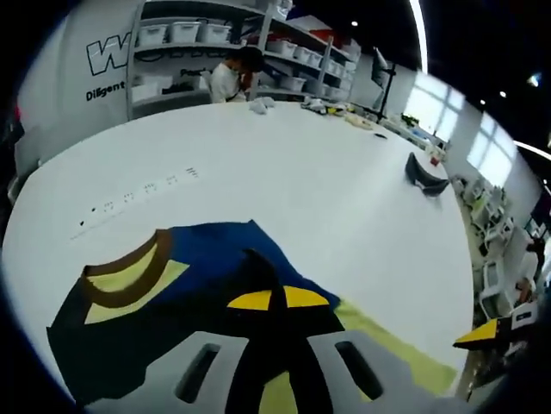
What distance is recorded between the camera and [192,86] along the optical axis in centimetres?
146.8

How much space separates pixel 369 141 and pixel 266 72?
2751 millimetres

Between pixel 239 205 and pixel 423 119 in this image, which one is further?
pixel 423 119

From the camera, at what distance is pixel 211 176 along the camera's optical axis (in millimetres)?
300

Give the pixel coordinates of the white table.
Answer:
[327,198]

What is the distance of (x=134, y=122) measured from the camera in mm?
494

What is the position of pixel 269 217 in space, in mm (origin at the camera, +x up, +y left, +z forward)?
(-15, 14, 251)

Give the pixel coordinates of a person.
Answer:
(228, 78)

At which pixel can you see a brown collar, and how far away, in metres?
(129,267), 0.142 metres

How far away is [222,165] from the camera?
334mm

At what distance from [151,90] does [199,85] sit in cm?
60.2

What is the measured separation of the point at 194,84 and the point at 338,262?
2306 mm

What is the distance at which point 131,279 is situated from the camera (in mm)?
133

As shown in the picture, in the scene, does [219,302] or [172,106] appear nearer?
[219,302]

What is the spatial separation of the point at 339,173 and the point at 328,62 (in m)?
3.514

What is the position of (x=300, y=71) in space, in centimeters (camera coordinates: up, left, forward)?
(272.8, -42.2, 293.2)

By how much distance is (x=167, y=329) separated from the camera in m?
0.111

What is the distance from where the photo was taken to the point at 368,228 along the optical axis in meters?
0.271

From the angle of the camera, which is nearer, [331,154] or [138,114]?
[331,154]

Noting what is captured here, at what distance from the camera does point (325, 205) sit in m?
0.295
